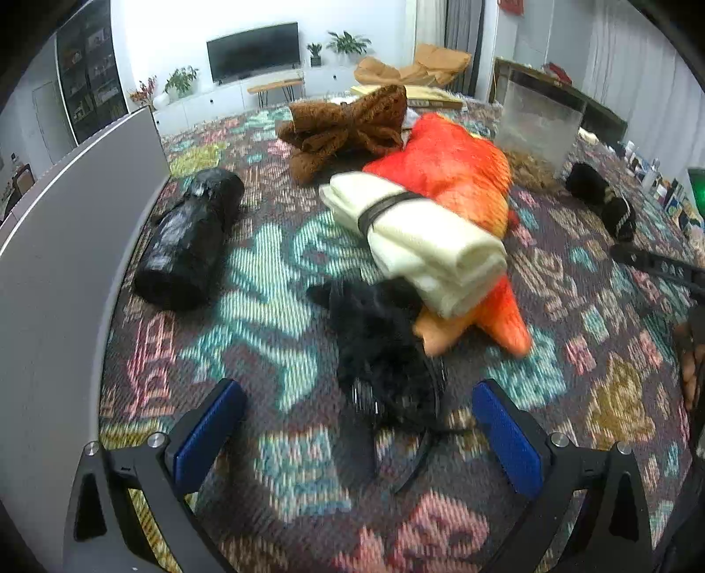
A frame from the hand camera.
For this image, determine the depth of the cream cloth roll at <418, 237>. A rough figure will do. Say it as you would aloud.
one hundred seven millimetres
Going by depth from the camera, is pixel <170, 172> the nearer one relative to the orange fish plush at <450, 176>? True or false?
false
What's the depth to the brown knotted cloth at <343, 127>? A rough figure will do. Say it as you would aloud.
one hundred eighty-four millimetres
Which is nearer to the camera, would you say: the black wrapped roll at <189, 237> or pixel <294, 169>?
the black wrapped roll at <189, 237>
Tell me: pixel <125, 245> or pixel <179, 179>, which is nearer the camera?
pixel <125, 245>
